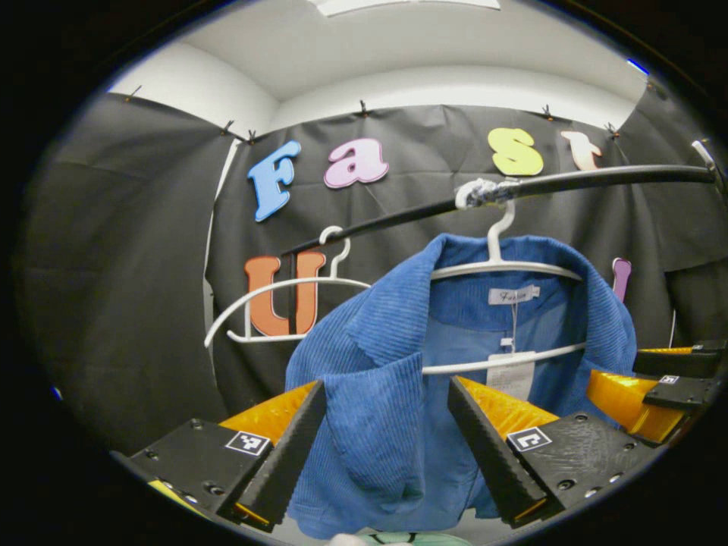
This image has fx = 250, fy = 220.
As far as I can tell, the point at x=459, y=225 is 23.0 inches from the camera.
Checking the point at x=304, y=396 against the point at x=270, y=392, the farther from the camera turns out to be the point at x=270, y=392.
The depth of the point at x=394, y=142 is 26.4 inches.
As the crow flies, the point at x=394, y=142 to the point at x=234, y=201 is 23.6 inches.
